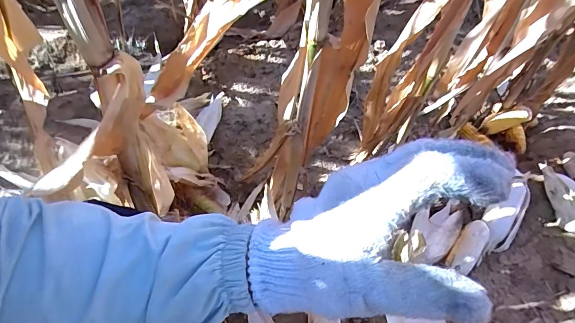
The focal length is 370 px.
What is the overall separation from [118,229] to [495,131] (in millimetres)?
1266

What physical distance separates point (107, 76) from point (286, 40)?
884 millimetres

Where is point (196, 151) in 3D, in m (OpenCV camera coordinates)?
(-0.215, -0.023, 0.881)

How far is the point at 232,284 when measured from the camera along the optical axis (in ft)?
0.801

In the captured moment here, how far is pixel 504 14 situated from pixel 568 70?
1.382 feet

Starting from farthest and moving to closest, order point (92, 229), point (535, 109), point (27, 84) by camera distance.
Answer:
point (535, 109)
point (27, 84)
point (92, 229)

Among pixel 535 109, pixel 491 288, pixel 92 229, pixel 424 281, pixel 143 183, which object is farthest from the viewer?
pixel 535 109

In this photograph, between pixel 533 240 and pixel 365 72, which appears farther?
pixel 533 240

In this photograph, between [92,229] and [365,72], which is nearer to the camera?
[92,229]

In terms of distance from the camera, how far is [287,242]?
241 millimetres

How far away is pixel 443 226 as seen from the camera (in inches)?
8.49

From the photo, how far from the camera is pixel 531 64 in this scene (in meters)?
1.115

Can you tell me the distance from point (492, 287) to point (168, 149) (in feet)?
2.937

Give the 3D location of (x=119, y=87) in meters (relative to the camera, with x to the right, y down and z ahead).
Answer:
(-0.157, -0.069, 0.348)

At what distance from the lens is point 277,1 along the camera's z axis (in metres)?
0.962

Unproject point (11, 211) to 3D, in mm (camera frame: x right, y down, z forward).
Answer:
(-192, 35, 259)

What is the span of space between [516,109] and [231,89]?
93.7cm

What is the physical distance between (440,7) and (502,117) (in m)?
0.769

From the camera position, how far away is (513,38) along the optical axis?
2.797 feet

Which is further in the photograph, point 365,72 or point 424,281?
point 365,72

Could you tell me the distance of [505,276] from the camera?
98.9 cm

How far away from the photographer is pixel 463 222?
0.709ft

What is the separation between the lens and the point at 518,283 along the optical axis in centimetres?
96.2
